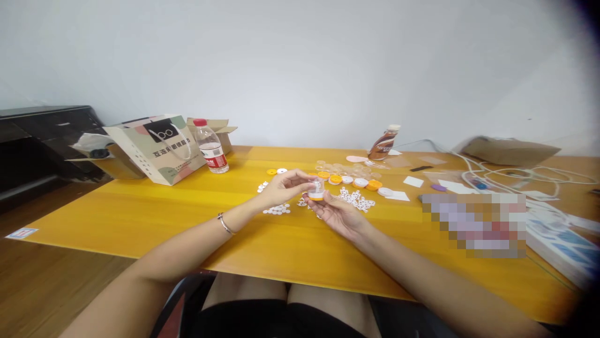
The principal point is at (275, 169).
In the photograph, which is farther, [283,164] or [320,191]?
[283,164]

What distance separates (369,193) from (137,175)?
73.1 centimetres

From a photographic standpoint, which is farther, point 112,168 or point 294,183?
point 112,168

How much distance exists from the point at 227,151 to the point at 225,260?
0.53 meters

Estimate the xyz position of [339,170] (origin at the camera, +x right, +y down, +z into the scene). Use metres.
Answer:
(0.205, 0.005, 0.475)

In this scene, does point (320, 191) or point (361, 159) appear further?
point (361, 159)

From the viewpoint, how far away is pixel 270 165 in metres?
0.55

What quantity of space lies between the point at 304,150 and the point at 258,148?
22.0cm

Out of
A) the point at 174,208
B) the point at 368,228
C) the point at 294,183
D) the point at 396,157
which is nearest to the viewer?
the point at 368,228

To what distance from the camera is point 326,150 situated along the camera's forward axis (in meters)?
0.66

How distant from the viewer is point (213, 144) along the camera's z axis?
0.45m

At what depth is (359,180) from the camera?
1.401 ft

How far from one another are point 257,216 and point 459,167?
73.1 cm

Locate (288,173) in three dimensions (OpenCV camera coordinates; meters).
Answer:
(0.023, 0.010, 0.263)

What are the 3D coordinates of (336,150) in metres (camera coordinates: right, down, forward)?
(0.267, -0.111, 0.647)

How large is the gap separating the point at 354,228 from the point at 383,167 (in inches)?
15.69

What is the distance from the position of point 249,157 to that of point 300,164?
0.22 m

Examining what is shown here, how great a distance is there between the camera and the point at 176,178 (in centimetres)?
46.6

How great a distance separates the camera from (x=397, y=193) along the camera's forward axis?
1.298ft

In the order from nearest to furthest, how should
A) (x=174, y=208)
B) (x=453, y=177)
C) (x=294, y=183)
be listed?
(x=294, y=183) → (x=174, y=208) → (x=453, y=177)

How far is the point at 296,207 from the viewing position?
36.5 cm

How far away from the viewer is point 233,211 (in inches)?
9.96

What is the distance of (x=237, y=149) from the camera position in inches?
28.02
